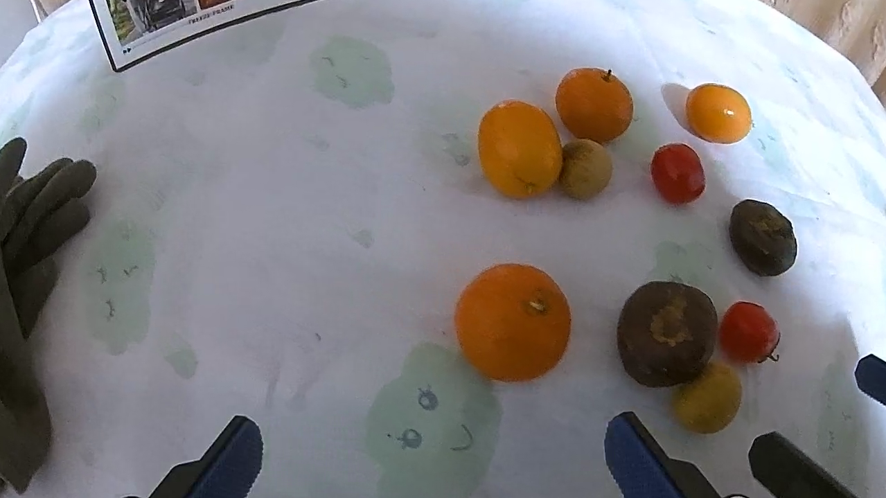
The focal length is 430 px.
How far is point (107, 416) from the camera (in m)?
0.137
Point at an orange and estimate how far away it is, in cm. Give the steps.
Pixel: (511, 312)
Endpoints: (512, 263), (512, 381)
Size in the image = 381 - 263 = 118 px
True size ≈ 3.8 cm
Depth = focal length · true size / size in the image = 430 · 3.8 / 118 = 13.8 cm
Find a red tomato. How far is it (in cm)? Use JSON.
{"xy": [677, 165], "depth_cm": 16.8}
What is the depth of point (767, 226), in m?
0.155
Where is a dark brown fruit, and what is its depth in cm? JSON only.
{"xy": [669, 322], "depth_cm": 13.5}
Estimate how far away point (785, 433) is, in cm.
14.0
